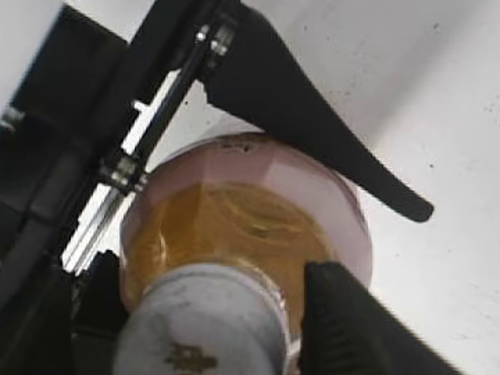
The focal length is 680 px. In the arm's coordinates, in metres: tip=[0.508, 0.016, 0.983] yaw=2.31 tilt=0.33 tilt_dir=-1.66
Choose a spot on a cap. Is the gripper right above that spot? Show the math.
Cap: pixel (199, 374)
Spot straight below the gripper: (188, 316)
Error right in the picture: about 0.002 m
Error up in the picture: about -0.008 m
Picture right, in the arm's axes = (cos(yaw), sin(yaw)) = (cos(2.31), sin(2.31)) = (-0.674, 0.739)
Picture up, in the arm's axes = (-sin(yaw), cos(yaw)) = (-0.739, -0.674)
Move = error right * picture right + error up * picture up = 0.002 * (-0.674, 0.739) + (-0.008) * (-0.739, -0.674) = (0.005, 0.007) m
Target = tip + move = (0.508, 0.016) + (0.005, 0.007) = (0.513, 0.023) m
Length of the move = sqrt(0.005^2 + 0.007^2) = 0.009 m
Lined up (within 0.02 m)? 0.009 < 0.02, so yes
